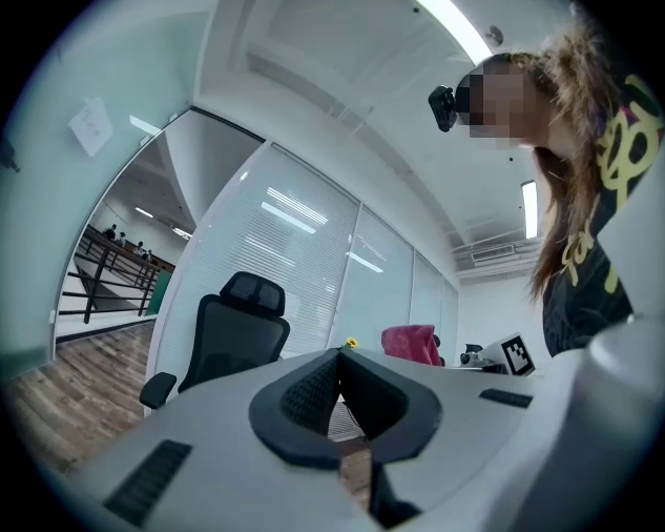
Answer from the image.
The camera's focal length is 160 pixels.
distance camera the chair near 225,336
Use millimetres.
720 mm from the camera.
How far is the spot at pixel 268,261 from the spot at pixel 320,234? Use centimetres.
Close to 50.4 cm.
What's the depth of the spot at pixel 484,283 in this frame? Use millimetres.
It's roughly 2793 mm from the lens.
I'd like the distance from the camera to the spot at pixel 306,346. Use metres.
I'd estimate 1.078 m.
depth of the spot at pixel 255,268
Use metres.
Looks like 1.002 m.
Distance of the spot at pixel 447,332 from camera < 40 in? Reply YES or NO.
NO
